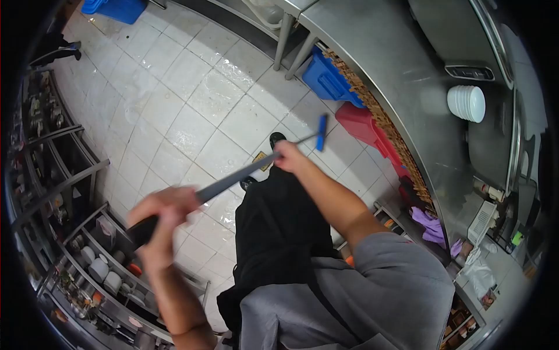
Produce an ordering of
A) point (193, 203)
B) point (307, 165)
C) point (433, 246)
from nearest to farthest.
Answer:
point (193, 203), point (307, 165), point (433, 246)

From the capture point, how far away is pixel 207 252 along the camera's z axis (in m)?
1.454

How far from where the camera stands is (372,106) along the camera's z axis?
0.458 meters

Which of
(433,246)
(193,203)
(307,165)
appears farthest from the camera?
(433,246)

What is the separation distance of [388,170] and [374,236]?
131.6cm

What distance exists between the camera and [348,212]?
0.362 meters

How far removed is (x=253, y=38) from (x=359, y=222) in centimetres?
101.4

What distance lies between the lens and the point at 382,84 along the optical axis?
32.0cm

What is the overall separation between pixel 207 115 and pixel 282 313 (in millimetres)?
1173

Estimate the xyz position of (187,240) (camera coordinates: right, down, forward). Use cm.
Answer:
(-83.2, 61.6, 138.4)

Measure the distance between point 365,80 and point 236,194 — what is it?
1.144m

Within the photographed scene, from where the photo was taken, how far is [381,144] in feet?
2.248

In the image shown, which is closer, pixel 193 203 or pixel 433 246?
pixel 193 203

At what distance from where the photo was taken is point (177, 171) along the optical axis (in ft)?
3.906

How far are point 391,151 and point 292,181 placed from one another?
19.12 inches

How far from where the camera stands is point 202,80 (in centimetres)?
100.1

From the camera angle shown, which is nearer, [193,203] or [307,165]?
[193,203]

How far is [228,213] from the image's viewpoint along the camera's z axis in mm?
1335

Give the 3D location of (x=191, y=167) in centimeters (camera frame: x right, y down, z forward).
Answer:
(-64.7, -3.9, 120.2)

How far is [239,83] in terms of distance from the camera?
3.428ft

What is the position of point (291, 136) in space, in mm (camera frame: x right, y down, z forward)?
(80, -236, 1177)

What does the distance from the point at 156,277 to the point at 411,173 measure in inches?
32.79
